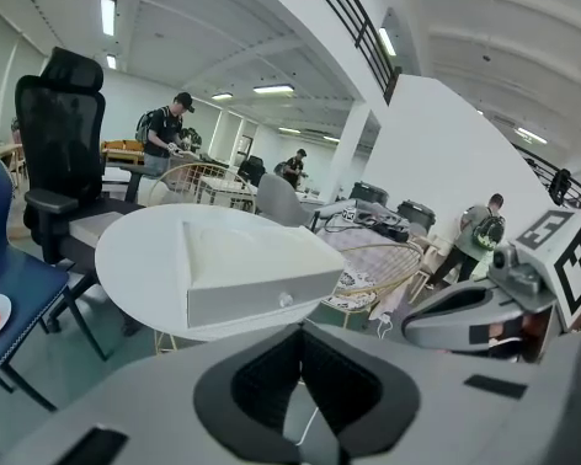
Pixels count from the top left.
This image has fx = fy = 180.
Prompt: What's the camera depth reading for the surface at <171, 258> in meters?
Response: 0.30 metres

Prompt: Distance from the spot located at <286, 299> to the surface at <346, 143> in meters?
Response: 3.19 metres

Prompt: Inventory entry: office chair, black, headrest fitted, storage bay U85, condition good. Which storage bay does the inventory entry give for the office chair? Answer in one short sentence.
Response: The office chair is listed in storage bay U85.

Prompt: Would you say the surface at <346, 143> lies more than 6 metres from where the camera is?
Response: No

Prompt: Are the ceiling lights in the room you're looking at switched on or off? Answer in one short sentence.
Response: The ceiling lights are switched on.

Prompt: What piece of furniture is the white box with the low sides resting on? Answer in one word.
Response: Table

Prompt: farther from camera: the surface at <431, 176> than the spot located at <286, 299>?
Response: Yes

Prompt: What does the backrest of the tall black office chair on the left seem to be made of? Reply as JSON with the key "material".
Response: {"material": "mesh"}

